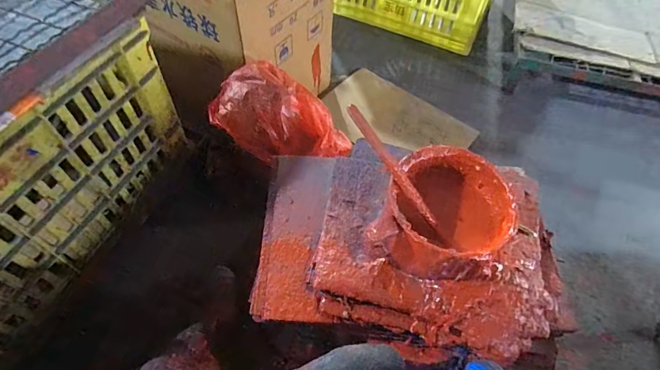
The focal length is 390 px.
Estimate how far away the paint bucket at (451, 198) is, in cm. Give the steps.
Opposite edges: (372, 226), (518, 226)
True size ≈ 17.2 cm
Apparent size = 518 − 372 = 146 px
Distance = focal length × true size / apparent size = 390 × 17.2 / 146 = 45.9 cm
